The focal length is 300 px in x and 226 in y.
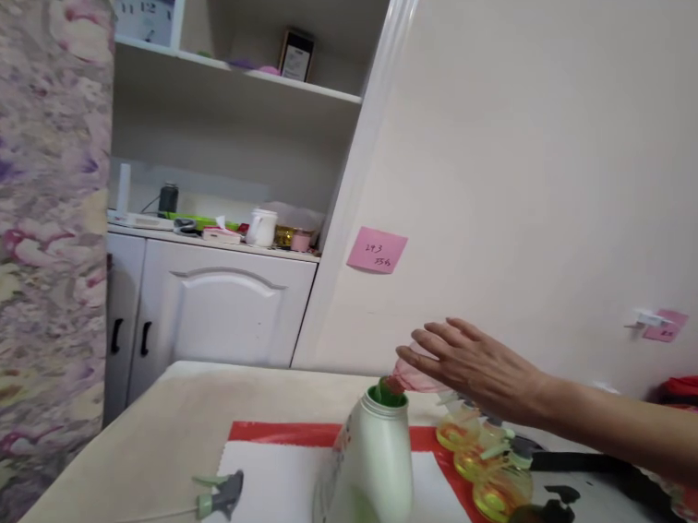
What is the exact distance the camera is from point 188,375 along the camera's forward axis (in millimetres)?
708

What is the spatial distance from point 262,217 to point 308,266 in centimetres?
20.9

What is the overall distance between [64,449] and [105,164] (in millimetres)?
600

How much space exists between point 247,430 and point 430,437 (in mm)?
392

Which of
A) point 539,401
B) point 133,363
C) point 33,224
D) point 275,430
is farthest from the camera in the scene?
point 133,363

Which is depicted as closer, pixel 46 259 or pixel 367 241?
pixel 46 259

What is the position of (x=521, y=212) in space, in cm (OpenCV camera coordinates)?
(45.9, -17.1, 82.1)

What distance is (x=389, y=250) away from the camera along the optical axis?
31.99 inches

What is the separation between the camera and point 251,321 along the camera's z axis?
0.806 meters

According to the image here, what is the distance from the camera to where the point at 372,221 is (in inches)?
30.73

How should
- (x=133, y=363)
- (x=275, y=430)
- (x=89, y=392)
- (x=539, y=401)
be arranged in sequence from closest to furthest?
(x=539, y=401) < (x=89, y=392) < (x=275, y=430) < (x=133, y=363)

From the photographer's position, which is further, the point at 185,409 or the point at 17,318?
the point at 185,409

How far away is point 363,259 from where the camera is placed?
2.653 ft

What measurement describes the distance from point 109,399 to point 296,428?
2.080 feet

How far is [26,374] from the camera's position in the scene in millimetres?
415

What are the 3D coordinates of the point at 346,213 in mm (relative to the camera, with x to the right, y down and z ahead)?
(-6, -156, 764)

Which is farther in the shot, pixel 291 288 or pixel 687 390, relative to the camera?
pixel 687 390

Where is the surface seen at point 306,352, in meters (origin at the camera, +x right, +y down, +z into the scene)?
(-0.125, 0.354, 0.850)

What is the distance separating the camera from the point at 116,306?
0.745m

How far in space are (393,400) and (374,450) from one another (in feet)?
0.238

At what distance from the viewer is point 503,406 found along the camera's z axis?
244 mm

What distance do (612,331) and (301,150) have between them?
1.431 m

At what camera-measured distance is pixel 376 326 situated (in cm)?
86.6
